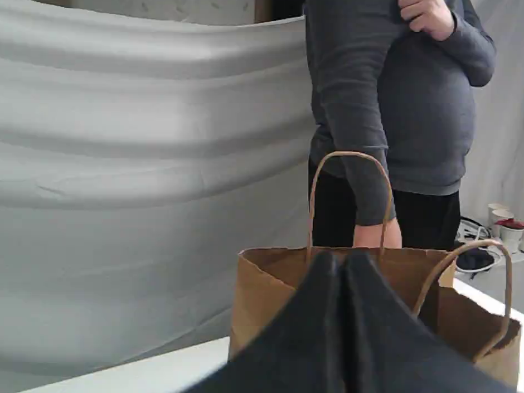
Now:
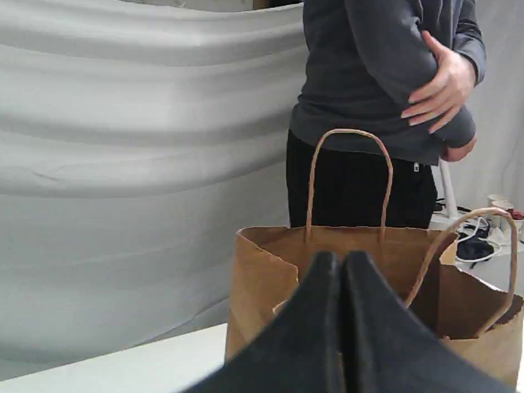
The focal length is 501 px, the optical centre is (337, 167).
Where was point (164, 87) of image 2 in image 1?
[166, 100]
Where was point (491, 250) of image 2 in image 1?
[491, 260]
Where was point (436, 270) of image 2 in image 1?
[435, 293]
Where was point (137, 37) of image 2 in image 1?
[141, 50]
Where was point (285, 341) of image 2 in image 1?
on the gripper
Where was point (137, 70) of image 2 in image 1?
[140, 83]
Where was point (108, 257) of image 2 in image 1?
[111, 268]
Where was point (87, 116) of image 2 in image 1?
[91, 129]
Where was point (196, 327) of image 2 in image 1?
[197, 337]
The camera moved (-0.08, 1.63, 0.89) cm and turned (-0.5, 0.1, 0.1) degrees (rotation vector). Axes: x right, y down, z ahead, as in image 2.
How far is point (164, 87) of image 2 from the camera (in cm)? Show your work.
Match in image 1: (166, 100)
Lens distortion: small
Without the rotation = (166, 100) rotated by (0.5, -0.1, -0.1) degrees = (165, 96)
Disparity in y = 96 - 87 = 9 px, too small to triangulate
Estimated depth: about 109.5 cm
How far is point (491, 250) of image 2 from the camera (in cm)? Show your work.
Match in image 1: (491, 260)
Lens distortion: small
Without the rotation = (491, 260) rotated by (0.5, -0.1, -0.1) degrees = (490, 255)
Disparity in y = 255 - 250 = 5 px, too small to triangulate
Estimated depth: about 159.6 cm
